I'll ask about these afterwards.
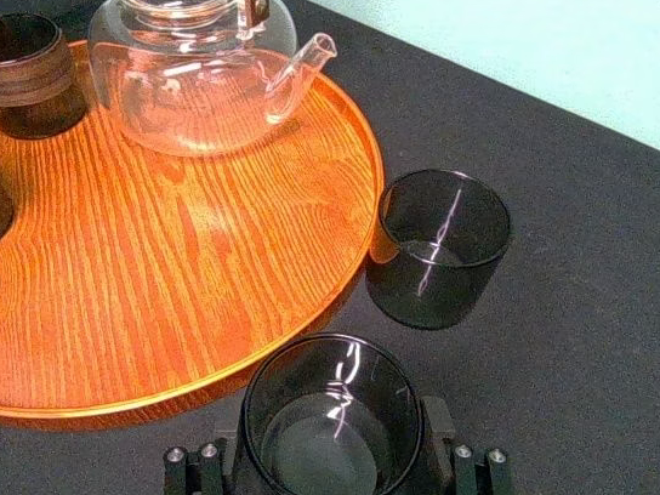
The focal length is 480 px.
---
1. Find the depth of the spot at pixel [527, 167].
~34.2 centimetres
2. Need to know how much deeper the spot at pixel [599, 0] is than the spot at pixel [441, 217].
~6.5 centimetres
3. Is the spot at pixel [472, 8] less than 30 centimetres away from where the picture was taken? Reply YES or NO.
NO
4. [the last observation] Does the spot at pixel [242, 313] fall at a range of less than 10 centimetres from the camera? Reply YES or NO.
NO
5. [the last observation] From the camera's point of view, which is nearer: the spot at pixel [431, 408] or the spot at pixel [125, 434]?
the spot at pixel [431, 408]
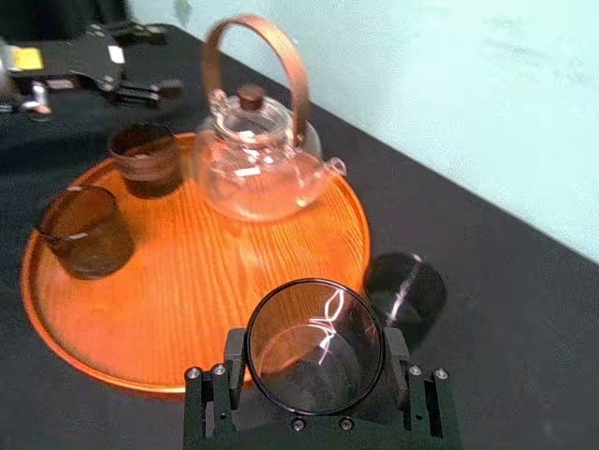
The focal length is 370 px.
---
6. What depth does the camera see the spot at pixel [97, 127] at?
~51.4 centimetres
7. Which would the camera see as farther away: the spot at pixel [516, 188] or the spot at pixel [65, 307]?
the spot at pixel [516, 188]
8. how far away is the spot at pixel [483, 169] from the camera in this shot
~43.6 centimetres
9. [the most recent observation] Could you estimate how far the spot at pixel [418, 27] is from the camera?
~41.0 centimetres
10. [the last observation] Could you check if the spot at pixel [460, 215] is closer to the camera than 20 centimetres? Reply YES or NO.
NO
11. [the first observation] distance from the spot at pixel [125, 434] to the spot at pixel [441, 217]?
~20.0 centimetres
